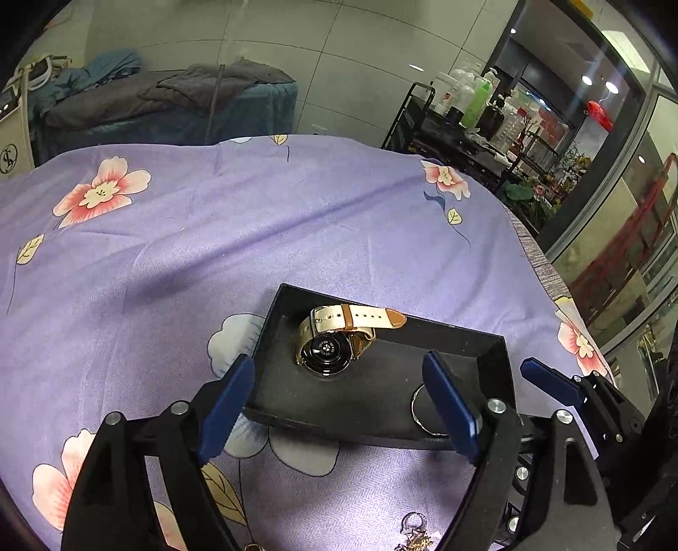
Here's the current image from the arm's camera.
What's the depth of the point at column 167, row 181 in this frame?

That's 28.0 cm.

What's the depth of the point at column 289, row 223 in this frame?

That's 25.7 cm.

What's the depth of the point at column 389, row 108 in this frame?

That's 104.5 cm.

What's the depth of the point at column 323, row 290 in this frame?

That's 23.7 cm.

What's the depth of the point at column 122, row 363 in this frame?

That's 14.3 cm.

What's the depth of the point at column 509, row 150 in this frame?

That's 61.7 cm.

